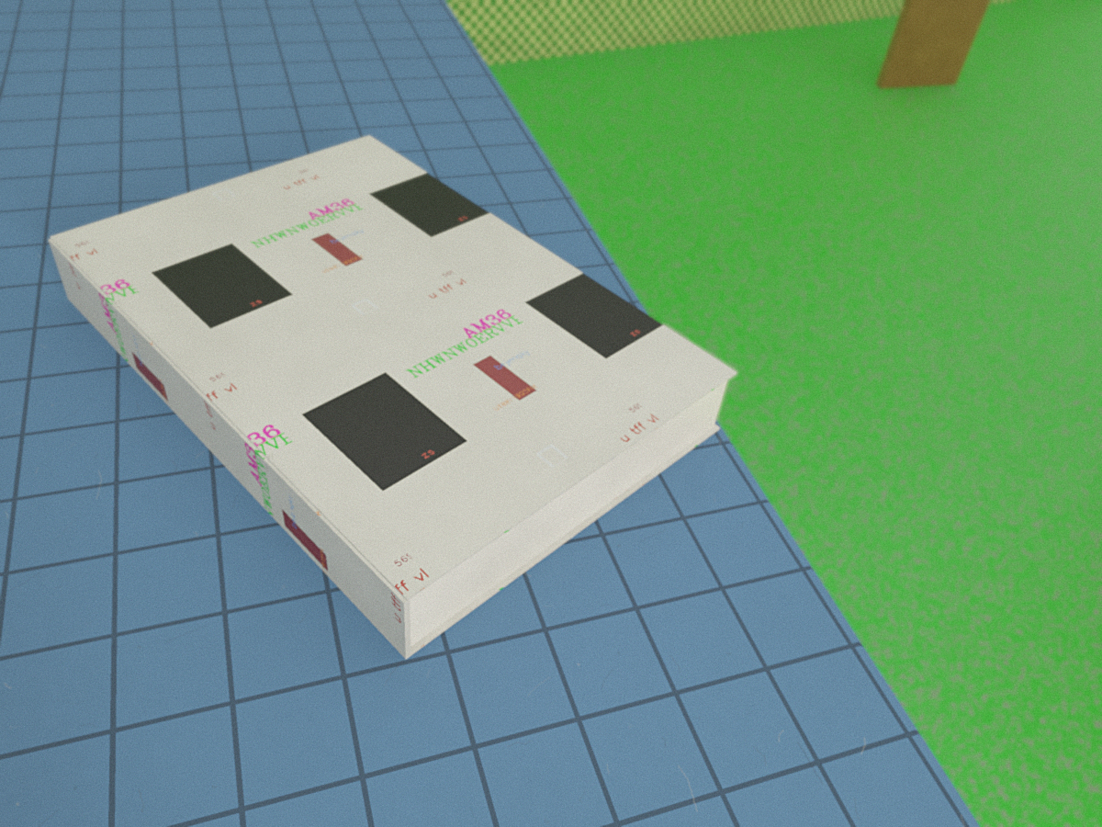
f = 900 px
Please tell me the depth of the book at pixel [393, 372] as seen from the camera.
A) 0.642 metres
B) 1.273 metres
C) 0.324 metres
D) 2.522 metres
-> C) 0.324 metres
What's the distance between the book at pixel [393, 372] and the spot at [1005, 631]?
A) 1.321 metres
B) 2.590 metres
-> A) 1.321 metres
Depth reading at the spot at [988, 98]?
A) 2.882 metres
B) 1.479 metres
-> A) 2.882 metres
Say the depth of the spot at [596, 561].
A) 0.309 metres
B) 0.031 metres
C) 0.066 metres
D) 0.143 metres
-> A) 0.309 metres
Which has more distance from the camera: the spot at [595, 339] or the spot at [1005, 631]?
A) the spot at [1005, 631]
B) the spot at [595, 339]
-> A) the spot at [1005, 631]
